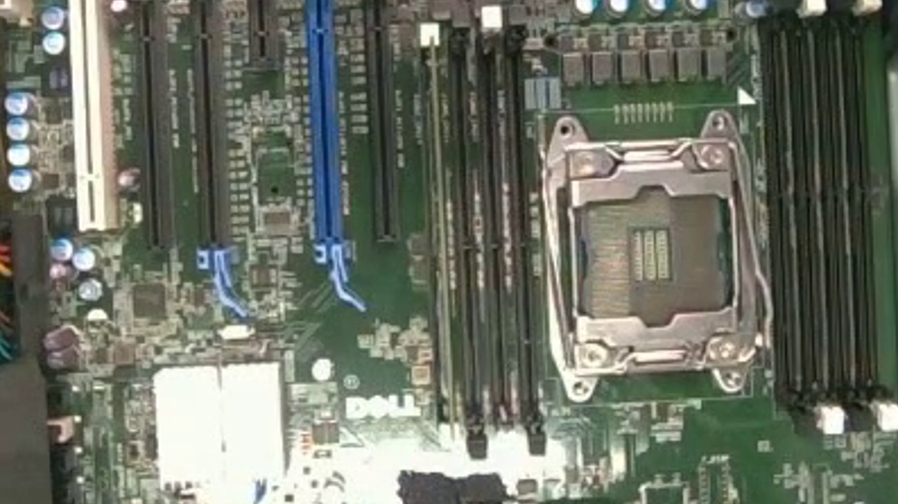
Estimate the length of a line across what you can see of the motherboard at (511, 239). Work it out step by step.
Physical size ≈ 30.1 cm
Endpoints: (53, 268), (886, 216)
Apparent size = √((886 − 53)² + (268 − 216)²) = 835 px
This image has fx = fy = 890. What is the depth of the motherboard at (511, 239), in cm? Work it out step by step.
Distance = focal length × physical size ÷ apparent size = 890 × 30.1 ÷ 835 = 32.1 cm
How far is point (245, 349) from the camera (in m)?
0.32
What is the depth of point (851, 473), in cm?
32.6
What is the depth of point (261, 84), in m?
0.32
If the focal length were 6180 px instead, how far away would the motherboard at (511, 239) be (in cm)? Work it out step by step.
Distance = focal length × physical size ÷ apparent size = 6180 × 30.1 ÷ 835 = 222.8 cm
